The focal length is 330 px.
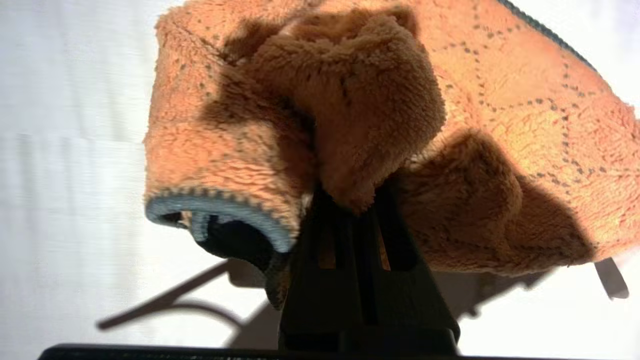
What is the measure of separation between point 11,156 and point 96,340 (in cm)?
10.5

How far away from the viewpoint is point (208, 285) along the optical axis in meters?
0.17

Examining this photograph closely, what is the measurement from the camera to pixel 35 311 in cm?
17.4

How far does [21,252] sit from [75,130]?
7.5 centimetres

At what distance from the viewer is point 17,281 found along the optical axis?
0.17m

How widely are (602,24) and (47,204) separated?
0.935ft

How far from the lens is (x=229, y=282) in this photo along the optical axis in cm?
17.0

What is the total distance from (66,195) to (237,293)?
0.311ft

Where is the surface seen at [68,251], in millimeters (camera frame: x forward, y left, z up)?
(163, 129, -34)

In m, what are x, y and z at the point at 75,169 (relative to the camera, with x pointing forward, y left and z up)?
(0.150, 0.115, 0.007)

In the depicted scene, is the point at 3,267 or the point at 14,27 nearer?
the point at 14,27

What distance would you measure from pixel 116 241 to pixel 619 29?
27.0cm

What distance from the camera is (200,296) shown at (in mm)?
170

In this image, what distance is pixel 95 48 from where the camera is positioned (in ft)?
0.46

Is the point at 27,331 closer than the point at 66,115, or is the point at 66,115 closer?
the point at 66,115

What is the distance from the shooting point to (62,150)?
147 millimetres

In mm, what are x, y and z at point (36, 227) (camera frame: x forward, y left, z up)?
(159, 142, -21)

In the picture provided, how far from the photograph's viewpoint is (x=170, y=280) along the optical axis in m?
0.17

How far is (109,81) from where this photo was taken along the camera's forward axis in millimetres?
144

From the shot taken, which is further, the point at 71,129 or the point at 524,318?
the point at 524,318

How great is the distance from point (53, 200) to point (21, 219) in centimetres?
2.1
